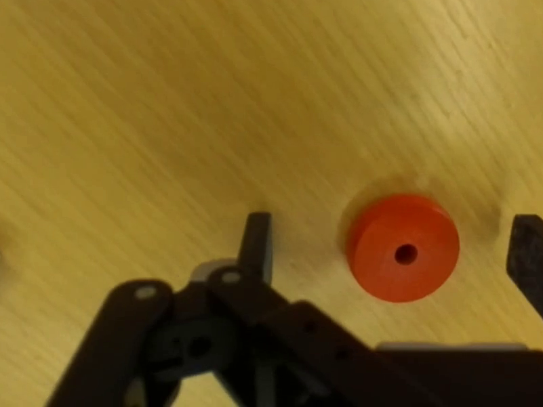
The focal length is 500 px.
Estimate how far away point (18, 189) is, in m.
0.151
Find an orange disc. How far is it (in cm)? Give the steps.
Pixel: (404, 233)
Endpoints: (350, 270), (454, 224)
Size in pixels = √((454 − 350)² + (270 − 224)²) = 114 px
Physical size ≈ 3.7 cm
Depth = focal length × physical size / size in pixels = 500 × 3.7 / 114 = 16.2 cm
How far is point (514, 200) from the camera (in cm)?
17.1
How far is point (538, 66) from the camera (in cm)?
15.8
